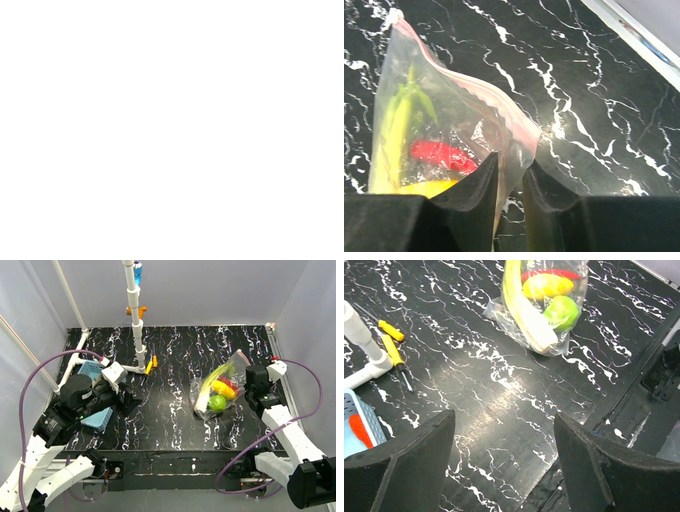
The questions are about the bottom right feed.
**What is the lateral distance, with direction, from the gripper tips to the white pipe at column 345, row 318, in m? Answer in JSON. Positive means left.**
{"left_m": 0.225}

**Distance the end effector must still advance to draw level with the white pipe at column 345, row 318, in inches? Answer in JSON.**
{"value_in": 7.7}

